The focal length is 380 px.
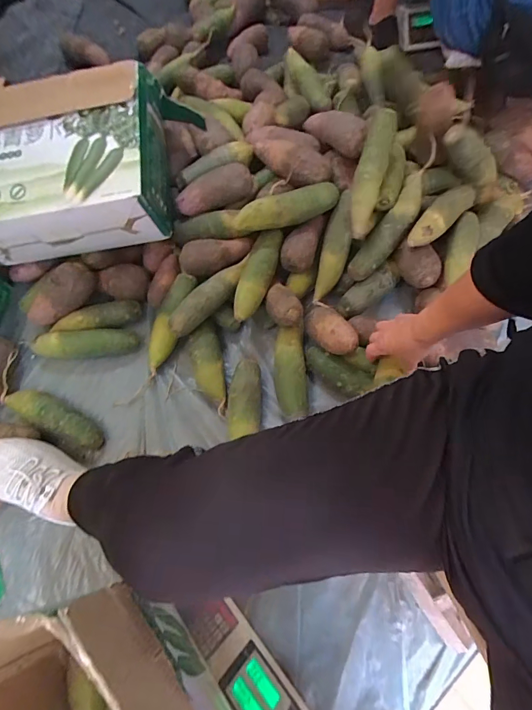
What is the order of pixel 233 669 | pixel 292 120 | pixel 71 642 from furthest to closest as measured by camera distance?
pixel 292 120
pixel 233 669
pixel 71 642

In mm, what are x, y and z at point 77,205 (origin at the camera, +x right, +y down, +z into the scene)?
(-302, -240, 605)

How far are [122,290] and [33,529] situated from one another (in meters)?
0.460

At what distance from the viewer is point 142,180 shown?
616mm

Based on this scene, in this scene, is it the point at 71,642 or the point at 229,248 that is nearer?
the point at 71,642

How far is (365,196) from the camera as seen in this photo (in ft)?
2.248

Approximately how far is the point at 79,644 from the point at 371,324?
0.619 metres

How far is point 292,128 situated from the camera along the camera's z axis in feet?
2.670

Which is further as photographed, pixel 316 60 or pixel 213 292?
pixel 316 60

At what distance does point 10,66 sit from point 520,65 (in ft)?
4.794

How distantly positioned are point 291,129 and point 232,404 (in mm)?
597

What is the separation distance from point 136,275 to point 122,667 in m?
0.649

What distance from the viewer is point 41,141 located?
64.9 cm

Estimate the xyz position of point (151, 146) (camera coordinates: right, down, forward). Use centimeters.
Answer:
(-20.3, -36.9, 66.8)

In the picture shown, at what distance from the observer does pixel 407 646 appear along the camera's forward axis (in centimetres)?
56.0

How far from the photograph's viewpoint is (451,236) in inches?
29.74

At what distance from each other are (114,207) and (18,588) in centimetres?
62.4

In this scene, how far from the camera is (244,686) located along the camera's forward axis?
0.500 m

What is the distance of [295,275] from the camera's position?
2.503 ft

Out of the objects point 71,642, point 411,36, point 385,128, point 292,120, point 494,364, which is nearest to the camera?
point 71,642

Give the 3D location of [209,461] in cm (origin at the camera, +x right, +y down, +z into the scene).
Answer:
(-4.7, 8.8, 31.1)

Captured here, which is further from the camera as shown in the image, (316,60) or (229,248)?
(316,60)

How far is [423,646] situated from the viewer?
22.18 inches
